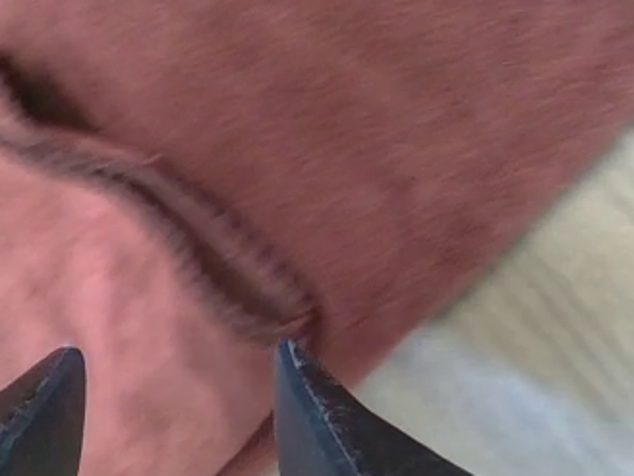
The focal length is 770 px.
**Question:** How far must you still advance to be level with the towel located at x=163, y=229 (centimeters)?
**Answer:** roughly 4 cm

